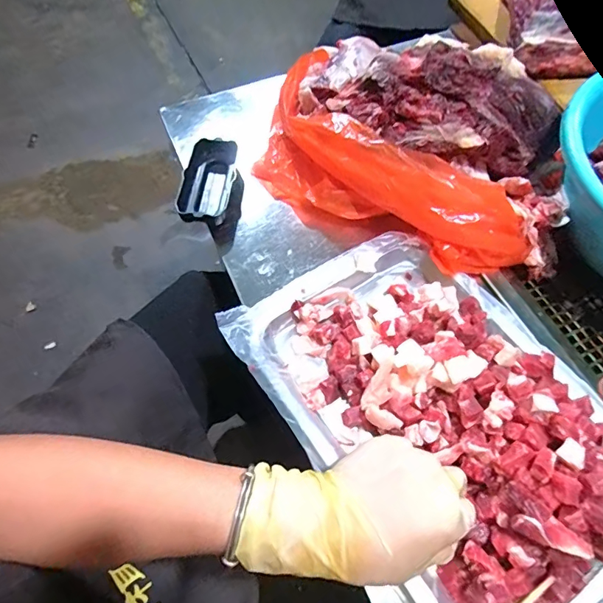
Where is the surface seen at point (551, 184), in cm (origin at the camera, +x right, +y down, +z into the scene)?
(27.8, -13.0, 48.6)

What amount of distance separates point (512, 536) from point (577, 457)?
0.222 feet

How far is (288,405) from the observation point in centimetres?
34.7

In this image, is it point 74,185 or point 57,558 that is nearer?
point 57,558

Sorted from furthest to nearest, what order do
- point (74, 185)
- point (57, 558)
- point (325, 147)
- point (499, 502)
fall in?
point (74, 185) > point (325, 147) > point (499, 502) > point (57, 558)

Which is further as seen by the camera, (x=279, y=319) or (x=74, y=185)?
(x=74, y=185)

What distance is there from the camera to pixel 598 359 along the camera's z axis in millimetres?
409

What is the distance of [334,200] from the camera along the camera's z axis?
446 mm

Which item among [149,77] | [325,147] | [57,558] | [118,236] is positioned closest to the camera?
[57,558]

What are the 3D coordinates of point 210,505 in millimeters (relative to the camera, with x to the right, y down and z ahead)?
(-52, 117, 251)

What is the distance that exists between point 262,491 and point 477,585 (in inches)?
6.28

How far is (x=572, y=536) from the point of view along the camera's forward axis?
0.271 metres

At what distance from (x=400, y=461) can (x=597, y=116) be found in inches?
18.20

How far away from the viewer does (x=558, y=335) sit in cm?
41.6

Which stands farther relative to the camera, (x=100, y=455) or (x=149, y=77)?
(x=149, y=77)

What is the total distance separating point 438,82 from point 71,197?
1126 mm

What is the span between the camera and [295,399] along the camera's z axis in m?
0.353

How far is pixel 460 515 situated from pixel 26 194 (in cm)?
133.1

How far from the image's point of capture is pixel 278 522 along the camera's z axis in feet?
0.801

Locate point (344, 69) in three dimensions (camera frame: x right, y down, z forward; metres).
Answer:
(0.048, -0.259, 0.487)

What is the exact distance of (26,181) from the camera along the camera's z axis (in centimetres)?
117.3

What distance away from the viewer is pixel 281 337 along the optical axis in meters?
0.391

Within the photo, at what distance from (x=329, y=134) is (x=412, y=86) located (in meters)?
0.097
